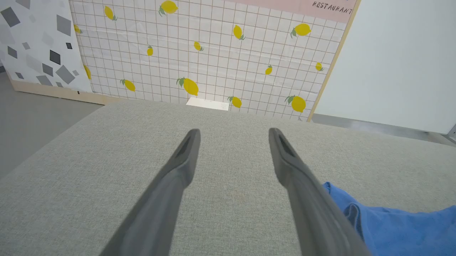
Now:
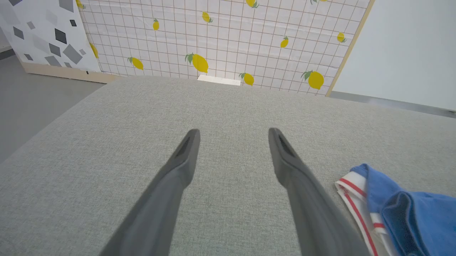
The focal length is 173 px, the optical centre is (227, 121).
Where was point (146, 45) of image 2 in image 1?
[140, 68]
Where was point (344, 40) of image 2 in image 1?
[321, 69]
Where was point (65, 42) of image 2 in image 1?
[58, 63]
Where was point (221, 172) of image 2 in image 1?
[206, 191]
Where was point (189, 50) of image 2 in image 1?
[180, 75]
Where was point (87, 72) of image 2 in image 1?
[78, 92]
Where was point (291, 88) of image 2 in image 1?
[276, 110]
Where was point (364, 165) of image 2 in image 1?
[328, 183]
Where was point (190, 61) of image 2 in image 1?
[181, 84]
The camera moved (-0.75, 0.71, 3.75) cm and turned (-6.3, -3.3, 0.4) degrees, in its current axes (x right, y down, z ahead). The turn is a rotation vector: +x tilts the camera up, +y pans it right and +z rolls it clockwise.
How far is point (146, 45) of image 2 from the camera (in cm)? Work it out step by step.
In image 1: (140, 68)
Lens distortion: small
Without the rotation = (140, 68) rotated by (6.3, 3.3, -0.4) degrees = (149, 49)
Parallax in y = 49 - 45 = 4 px, too small to triangulate
Estimated depth: about 86.1 cm
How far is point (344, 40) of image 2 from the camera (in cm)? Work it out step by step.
In image 1: (321, 69)
Lens distortion: small
Without the rotation = (321, 69) rotated by (6.3, 3.3, -0.4) degrees = (338, 44)
Parallax in x = 338 - 344 = -6 px, too small to triangulate
Estimated depth: about 74.8 cm
